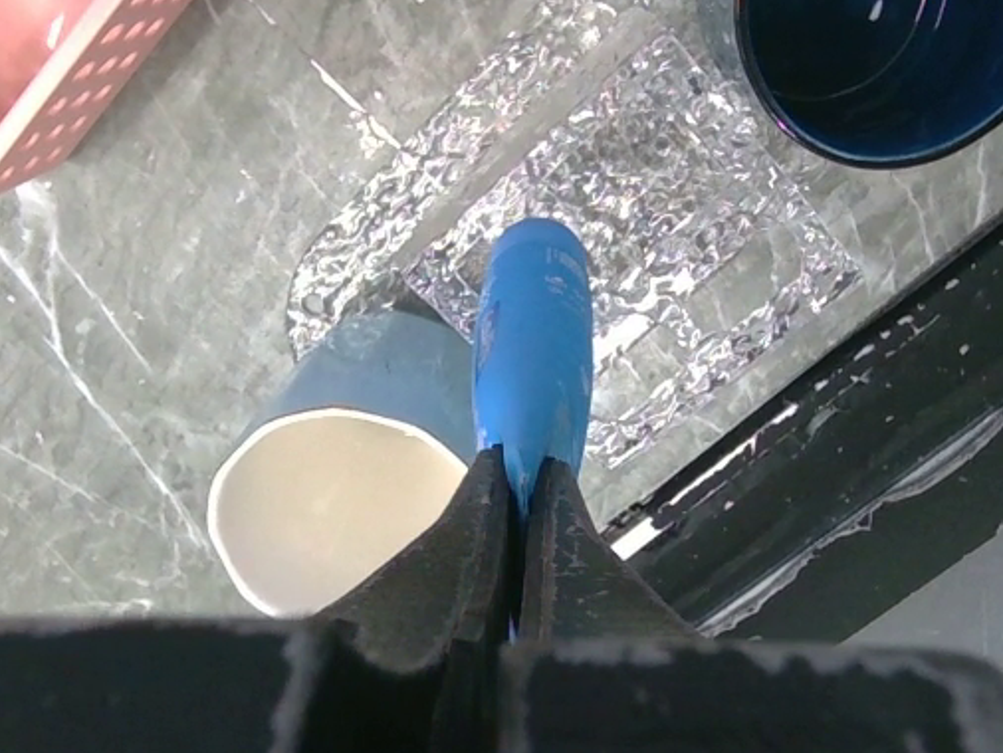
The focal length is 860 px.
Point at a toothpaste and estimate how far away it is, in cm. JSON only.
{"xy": [534, 339], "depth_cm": 17.6}
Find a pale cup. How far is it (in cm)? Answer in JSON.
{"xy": [326, 508], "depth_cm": 29.2}
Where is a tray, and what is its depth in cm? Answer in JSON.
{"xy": [702, 211], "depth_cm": 32.7}
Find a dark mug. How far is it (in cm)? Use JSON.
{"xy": [910, 12], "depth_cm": 28.6}
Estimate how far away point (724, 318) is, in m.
0.34
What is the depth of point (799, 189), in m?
0.33
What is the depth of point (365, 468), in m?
0.32
